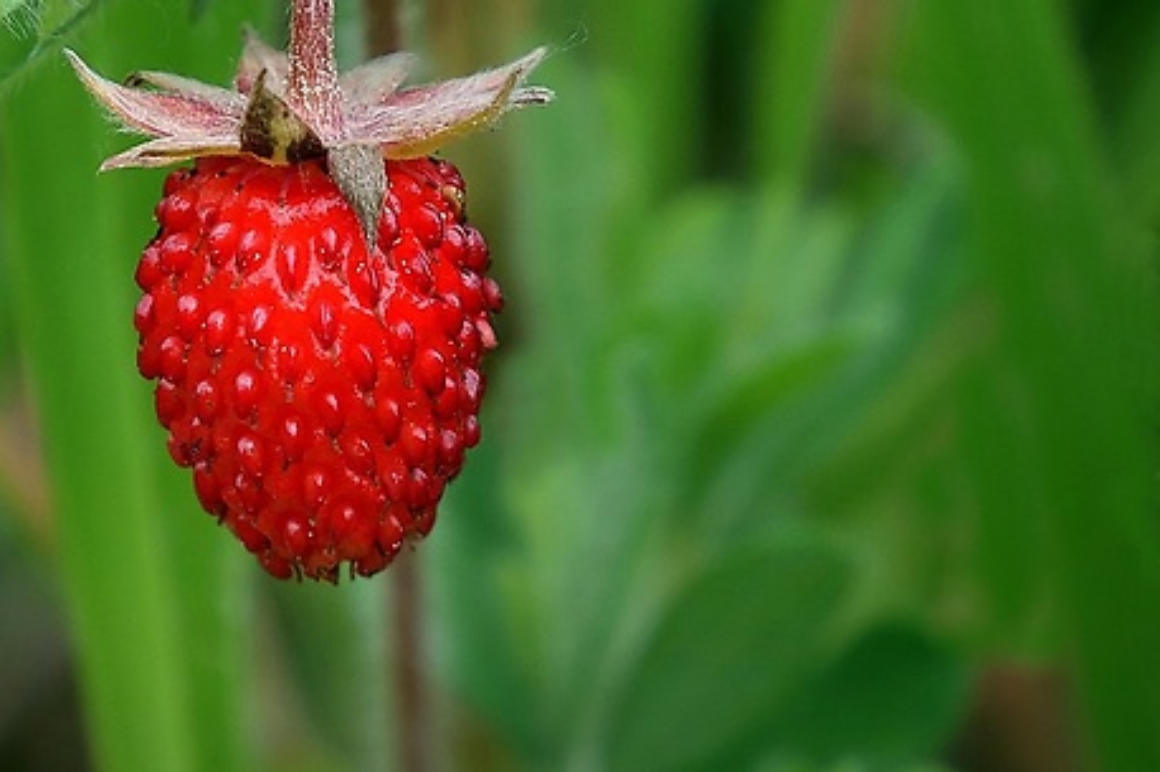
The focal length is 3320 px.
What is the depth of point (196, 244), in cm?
10.8
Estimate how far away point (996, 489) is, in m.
0.157
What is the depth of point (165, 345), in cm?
10.8
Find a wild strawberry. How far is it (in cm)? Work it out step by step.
Position in the image: (315, 302)
Endpoints: (279, 54), (335, 575)
Size in pixels = √((335 − 279)² + (575 − 54)²) = 524 px
Physical size ≈ 1.7 cm
Distance = focal length × physical size / size in pixels = 3320 × 1.7 / 524 = 10.8 cm
